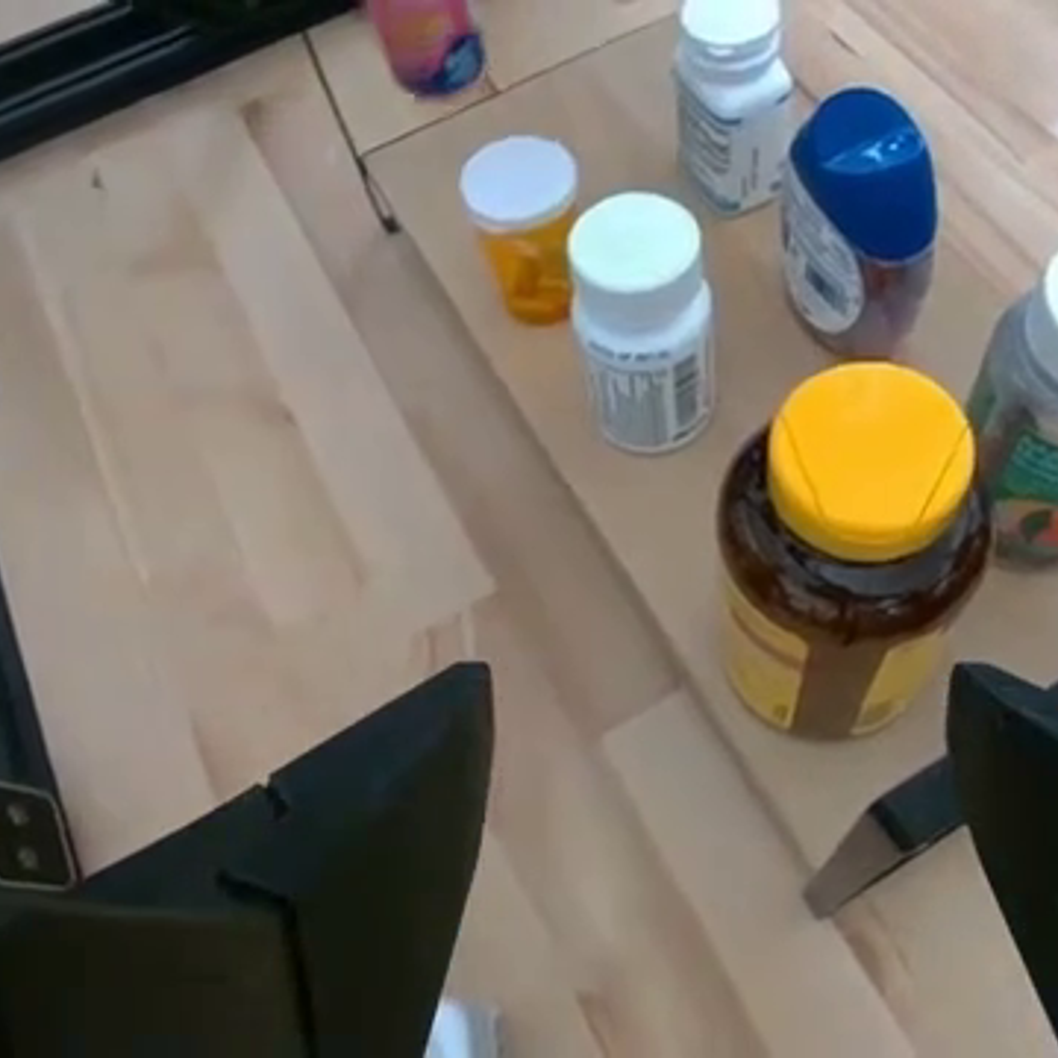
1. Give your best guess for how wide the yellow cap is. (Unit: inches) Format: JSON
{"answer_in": 1.8}
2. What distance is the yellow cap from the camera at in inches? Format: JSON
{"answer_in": 8.5}
